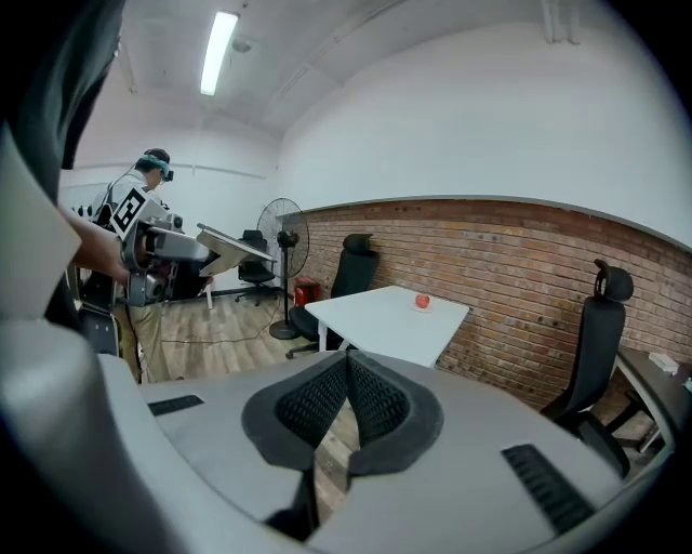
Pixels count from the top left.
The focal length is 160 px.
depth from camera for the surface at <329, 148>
I'd estimate 1.66 meters.
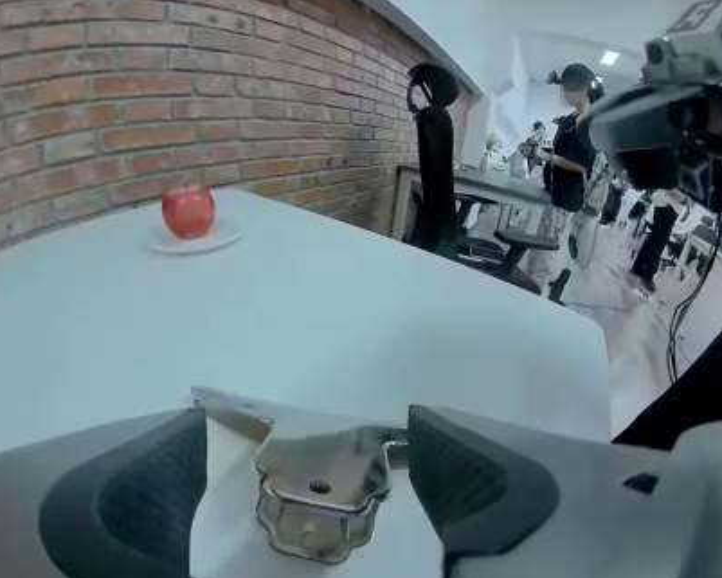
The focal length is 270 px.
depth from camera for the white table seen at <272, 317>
I'd estimate 0.24 meters.
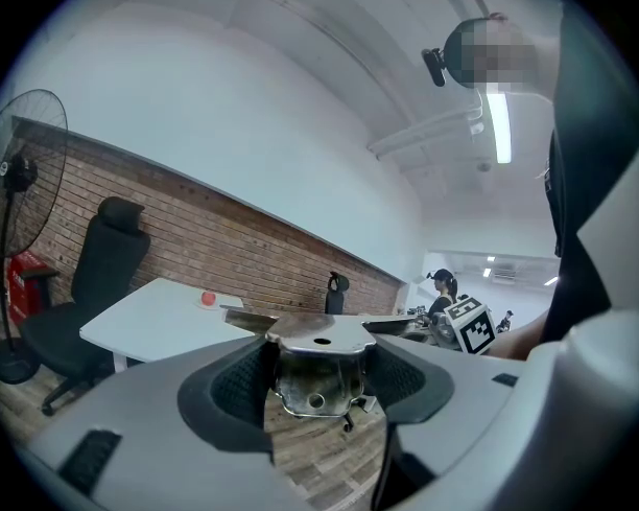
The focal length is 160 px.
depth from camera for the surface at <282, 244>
I'd estimate 1.34 meters.
